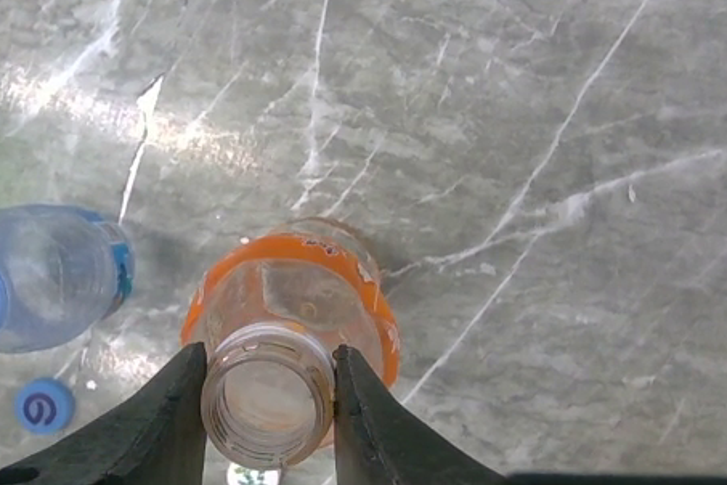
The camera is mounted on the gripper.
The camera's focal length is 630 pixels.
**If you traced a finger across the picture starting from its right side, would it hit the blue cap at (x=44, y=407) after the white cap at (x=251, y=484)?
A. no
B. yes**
B

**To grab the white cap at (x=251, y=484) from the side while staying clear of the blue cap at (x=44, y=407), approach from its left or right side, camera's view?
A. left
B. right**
B

